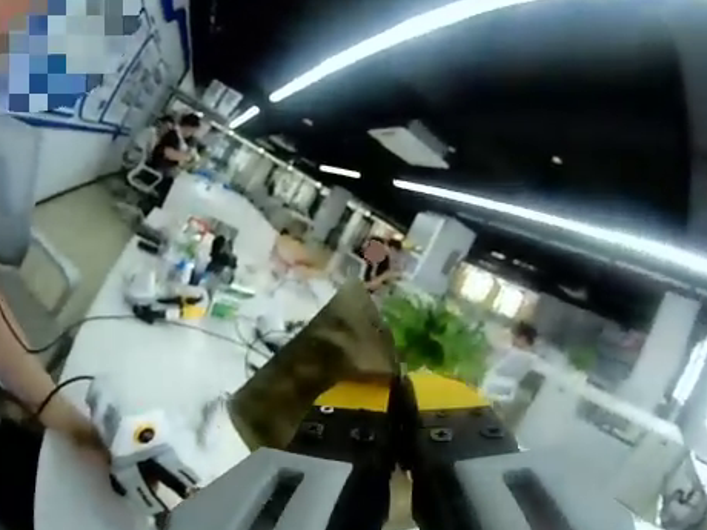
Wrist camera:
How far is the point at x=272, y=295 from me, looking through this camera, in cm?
The distance from the camera to the point at x=272, y=295 is 132.5 cm.

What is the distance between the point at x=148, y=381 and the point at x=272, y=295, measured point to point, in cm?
The distance of the point at x=148, y=381 from the point at x=272, y=295 is about 86.2 cm.

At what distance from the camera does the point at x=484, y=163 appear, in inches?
Looking through the camera, the point at x=484, y=163 is about 148.4 in away.

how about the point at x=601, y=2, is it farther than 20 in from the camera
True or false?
True.

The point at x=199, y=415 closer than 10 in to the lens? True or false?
False.

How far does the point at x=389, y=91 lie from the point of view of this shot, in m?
The distance between the lens and the point at x=389, y=91 is 3.424 m.

